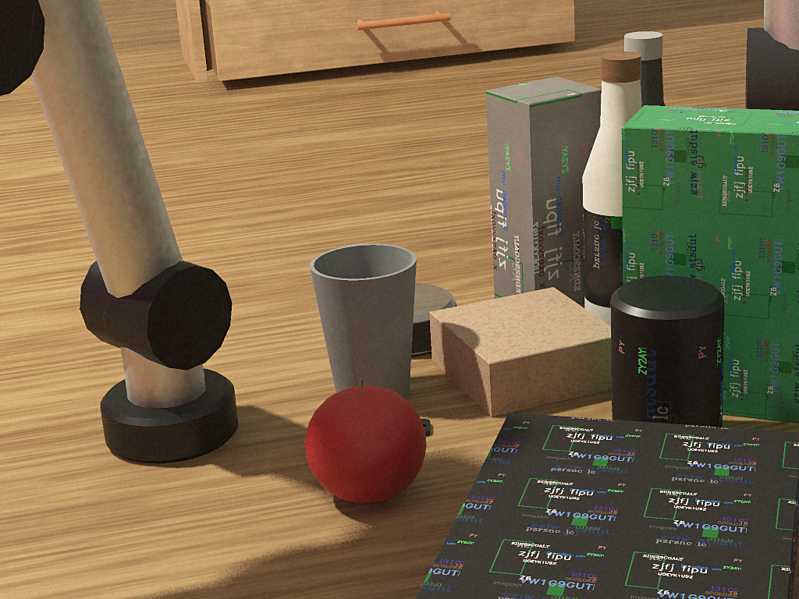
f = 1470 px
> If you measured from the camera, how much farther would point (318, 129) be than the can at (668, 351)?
~92.8cm
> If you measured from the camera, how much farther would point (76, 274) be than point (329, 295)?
~35.8cm
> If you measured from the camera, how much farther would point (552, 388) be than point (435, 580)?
~31.1cm
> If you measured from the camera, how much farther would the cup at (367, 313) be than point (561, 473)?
~18.6cm
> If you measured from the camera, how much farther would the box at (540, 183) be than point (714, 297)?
~20.6cm
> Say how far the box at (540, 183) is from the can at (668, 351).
~25.9cm
